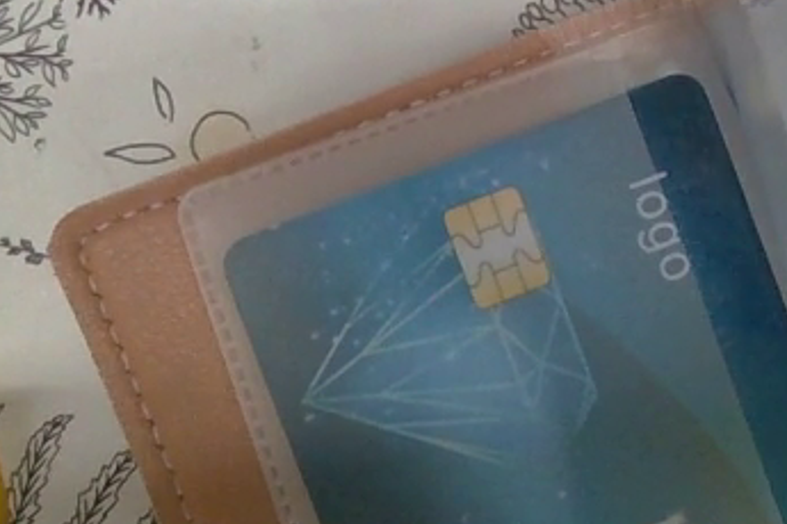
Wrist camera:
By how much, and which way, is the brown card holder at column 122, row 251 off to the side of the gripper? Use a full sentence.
Compared with the fingertips, the brown card holder at column 122, row 251 sits off to the side by 3.7 cm to the left.

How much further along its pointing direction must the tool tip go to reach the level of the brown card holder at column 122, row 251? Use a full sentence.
The axial distance from the jaws to the brown card holder at column 122, row 251 is 1.7 cm.

